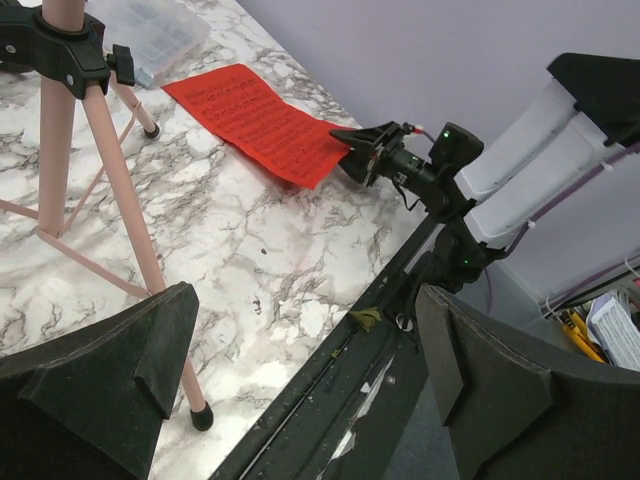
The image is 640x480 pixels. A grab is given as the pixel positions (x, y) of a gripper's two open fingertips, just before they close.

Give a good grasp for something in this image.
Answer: [[163, 408], [211, 372]]

